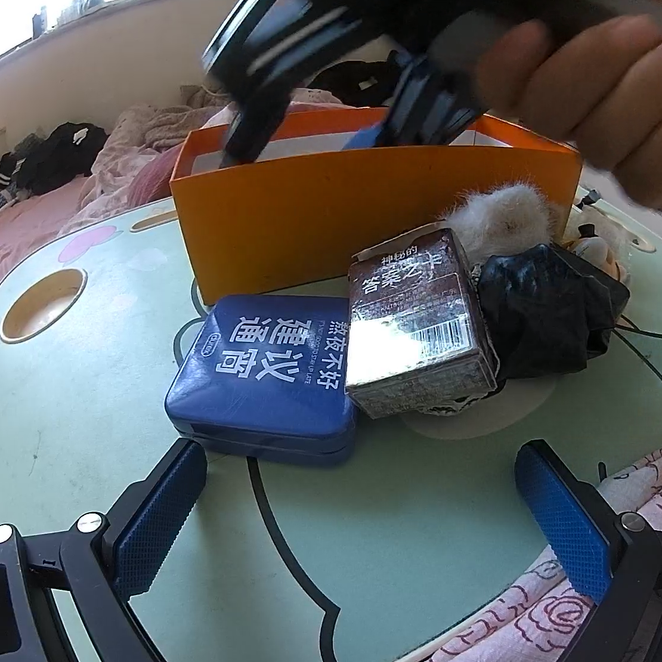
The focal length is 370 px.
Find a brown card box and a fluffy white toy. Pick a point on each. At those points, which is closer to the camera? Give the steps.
Brown card box: pixel (418, 346), depth ~ 10.2 cm
Fluffy white toy: pixel (501, 223), depth ~ 13.7 cm
Compare the depths: 10.2 < 13.7
Closer to the camera: brown card box
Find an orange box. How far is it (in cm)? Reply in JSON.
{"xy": [266, 225], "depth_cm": 15.9}
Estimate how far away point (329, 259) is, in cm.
18.4
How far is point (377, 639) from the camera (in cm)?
7.6
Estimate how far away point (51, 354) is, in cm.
15.1
